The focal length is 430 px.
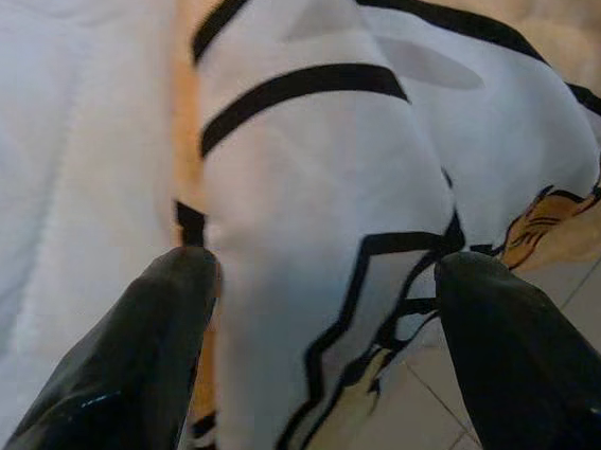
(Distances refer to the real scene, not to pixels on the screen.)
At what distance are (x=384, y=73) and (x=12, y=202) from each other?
0.092 m

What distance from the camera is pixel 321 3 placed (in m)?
0.098

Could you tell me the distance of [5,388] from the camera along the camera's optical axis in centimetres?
9.6

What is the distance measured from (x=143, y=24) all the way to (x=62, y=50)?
21 mm

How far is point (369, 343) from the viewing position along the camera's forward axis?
0.128m

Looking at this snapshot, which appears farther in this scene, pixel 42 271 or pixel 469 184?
pixel 469 184

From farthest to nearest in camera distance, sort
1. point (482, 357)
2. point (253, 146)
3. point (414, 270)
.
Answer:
point (414, 270) > point (253, 146) > point (482, 357)

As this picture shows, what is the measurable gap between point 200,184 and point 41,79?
0.046 m

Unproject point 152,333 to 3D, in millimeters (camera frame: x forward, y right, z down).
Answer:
(66, -23, 17)

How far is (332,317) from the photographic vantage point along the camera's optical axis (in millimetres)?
113

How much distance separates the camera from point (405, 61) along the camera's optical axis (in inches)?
4.26

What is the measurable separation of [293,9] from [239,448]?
0.113 m

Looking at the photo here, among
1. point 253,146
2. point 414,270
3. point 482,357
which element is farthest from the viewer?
point 414,270

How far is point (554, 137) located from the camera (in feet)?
0.528

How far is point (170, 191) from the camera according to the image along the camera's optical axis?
10.5 cm

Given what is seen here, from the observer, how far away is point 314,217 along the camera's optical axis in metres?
0.102

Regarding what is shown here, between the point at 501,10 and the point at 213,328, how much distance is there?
123 mm

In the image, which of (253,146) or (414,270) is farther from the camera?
(414,270)

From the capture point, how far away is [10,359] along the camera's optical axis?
0.315 feet

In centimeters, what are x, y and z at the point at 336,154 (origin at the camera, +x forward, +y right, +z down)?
(10.1, 0.8, -1.7)

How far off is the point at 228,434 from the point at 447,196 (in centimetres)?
8.9

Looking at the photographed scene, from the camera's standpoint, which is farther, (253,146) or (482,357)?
(253,146)

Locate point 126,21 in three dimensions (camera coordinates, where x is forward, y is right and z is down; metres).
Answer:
(0.108, -0.044, -0.052)
